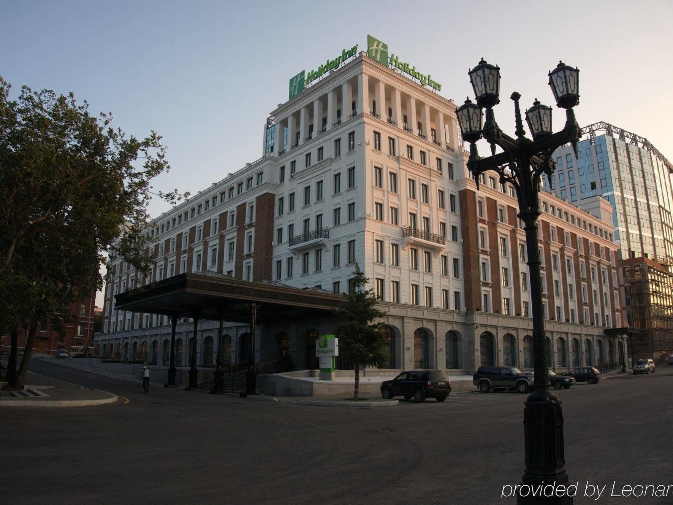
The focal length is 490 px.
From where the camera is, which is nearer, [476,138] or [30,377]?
[476,138]

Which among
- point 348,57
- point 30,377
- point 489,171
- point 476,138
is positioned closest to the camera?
point 476,138

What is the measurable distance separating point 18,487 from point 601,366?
68557 millimetres

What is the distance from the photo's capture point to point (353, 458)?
10482 millimetres

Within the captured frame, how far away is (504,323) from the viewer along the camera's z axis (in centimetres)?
4900

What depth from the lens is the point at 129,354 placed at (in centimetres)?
7250

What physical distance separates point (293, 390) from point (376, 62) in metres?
29.9

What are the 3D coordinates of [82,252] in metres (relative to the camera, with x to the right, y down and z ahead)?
(-12.54, -0.01, 23.76)

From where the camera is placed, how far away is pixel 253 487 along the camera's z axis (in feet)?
26.5

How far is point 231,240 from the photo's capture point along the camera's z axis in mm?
54412

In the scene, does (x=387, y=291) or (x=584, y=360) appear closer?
(x=387, y=291)

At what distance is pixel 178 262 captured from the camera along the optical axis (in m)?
65.2

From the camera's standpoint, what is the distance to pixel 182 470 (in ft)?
30.2

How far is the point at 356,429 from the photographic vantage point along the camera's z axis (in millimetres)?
14950

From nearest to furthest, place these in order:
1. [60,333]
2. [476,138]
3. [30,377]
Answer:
[476,138] → [60,333] → [30,377]

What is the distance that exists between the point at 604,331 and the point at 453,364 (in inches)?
1293

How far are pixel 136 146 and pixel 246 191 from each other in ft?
93.3

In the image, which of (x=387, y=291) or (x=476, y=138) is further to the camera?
(x=387, y=291)

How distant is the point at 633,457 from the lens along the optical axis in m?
10.2

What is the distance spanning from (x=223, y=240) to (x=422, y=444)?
154 ft

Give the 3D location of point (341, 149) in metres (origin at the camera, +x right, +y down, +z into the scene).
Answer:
(0.46, -9.24, 43.62)

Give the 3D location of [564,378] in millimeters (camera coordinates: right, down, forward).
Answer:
(17169, 9533, 37222)

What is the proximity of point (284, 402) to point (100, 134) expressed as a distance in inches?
656
